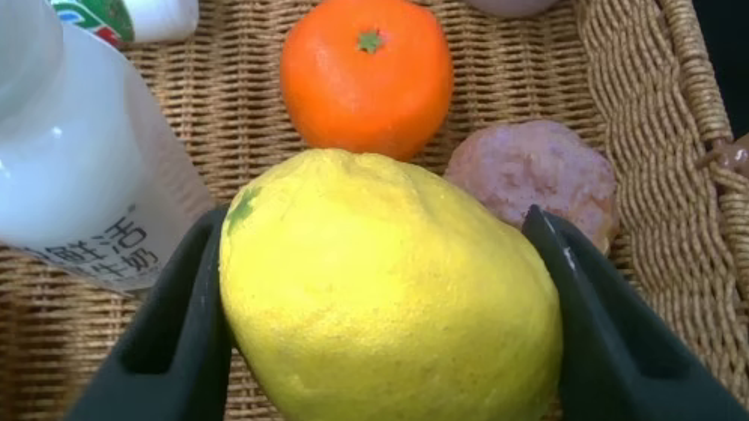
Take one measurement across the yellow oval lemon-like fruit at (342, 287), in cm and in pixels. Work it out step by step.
Physical span ≈ 7.3 cm
Endpoints: (227, 216), (544, 411)
Apparent span = √((544 - 227)² + (411 - 216)²) = 372 px
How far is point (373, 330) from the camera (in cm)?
7.9
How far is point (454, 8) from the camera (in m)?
0.268
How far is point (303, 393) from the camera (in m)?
0.085
